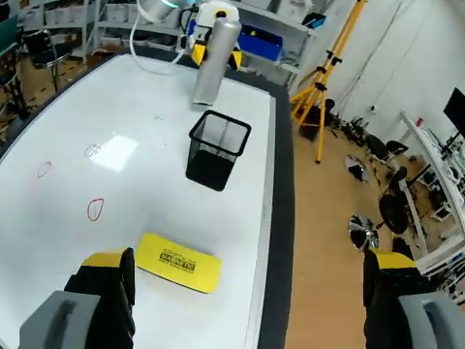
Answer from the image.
Edge to edge, how wide is the basket at (219, 137) (inches)? Answer in a sentence.
Answer:
That'd be about 2.9 inches.
Can u tell how long the basket at (219, 137) is
Measure in inches. Tell me briefly.
Answer:
around 4.7 inches
